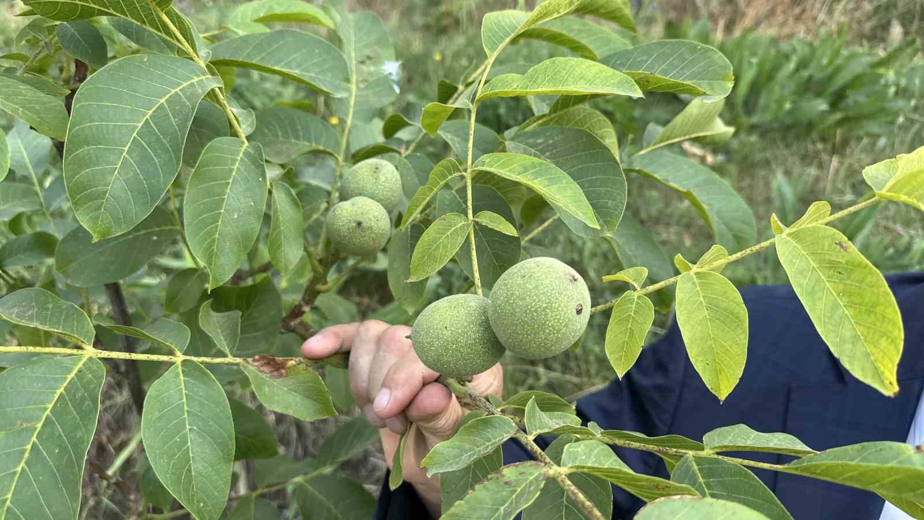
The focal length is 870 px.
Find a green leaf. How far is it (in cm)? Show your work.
Pixel: (129, 138)
Edge pixels: (88, 229), (167, 56)
Span in the image = sqrt((167 - 88)**2 + (229 - 56)**2) = 190 px
True span ~ 9.0 cm
Distance = focal length * true span / span in the image = 870 * 9.0 / 190 = 41.2 cm
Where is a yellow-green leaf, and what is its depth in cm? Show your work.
Pixel: (845, 301)
Edge pixels: (799, 229), (897, 390)
Span in the image = sqrt((897 - 799)**2 + (390 - 229)**2) = 188 px
True span ~ 7.7 cm
Distance = focal length * true span / span in the image = 870 * 7.7 / 188 = 35.6 cm
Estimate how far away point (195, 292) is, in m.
0.612
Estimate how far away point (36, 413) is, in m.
0.396
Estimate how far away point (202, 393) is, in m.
0.433
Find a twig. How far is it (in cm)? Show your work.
Pixel: (737, 255)
Edge pixels: (591, 310), (882, 199)
Span in the image = sqrt((882 - 591)**2 + (310 - 199)**2) = 311 px
True span ~ 14.7 cm
Distance = focal length * true span / span in the image = 870 * 14.7 / 311 = 41.1 cm
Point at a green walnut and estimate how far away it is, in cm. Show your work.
Pixel: (539, 307)
Edge pixels: (501, 341), (578, 274)
Span in the image = sqrt((578 - 501)**2 + (341 - 274)**2) = 102 px
True span ~ 4.9 cm
Distance = focal length * true span / span in the image = 870 * 4.9 / 102 = 41.8 cm
